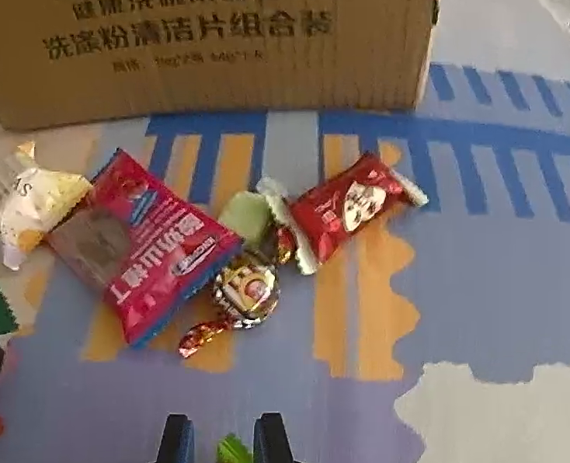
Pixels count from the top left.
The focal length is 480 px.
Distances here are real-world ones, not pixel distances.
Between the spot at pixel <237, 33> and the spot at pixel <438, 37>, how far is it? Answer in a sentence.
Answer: distance from the spot at pixel <438, 37> to the spot at pixel <237, 33> is roughly 15.6 cm
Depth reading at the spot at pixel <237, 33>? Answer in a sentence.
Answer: The z-distance from the camera to the spot at pixel <237, 33> is 20.1 cm.
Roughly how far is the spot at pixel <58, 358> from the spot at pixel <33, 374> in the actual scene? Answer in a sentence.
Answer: The actual distance between the spot at pixel <58, 358> and the spot at pixel <33, 374> is close to 1.2 cm.
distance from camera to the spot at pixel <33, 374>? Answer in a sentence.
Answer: The spot at pixel <33, 374> lies at roughly 16.1 cm from the camera.
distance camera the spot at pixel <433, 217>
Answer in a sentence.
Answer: From where the picture was taken, the spot at pixel <433, 217> is about 19.9 cm away.
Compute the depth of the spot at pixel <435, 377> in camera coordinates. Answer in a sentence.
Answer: Along the camera's viewing axis, the spot at pixel <435, 377> is 15.8 cm out.
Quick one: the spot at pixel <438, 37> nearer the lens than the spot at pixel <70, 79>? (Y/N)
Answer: N
